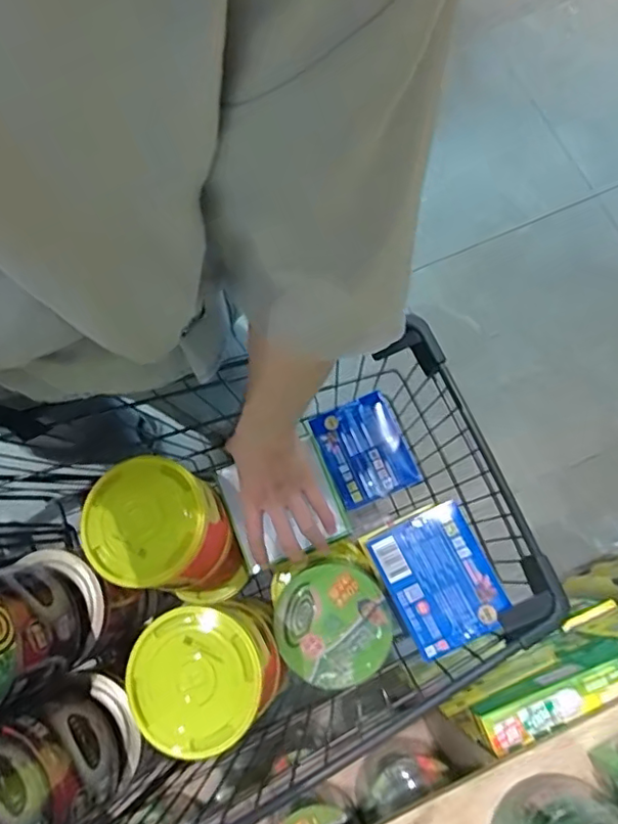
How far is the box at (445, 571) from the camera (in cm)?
61.6
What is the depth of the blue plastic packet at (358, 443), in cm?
81.3
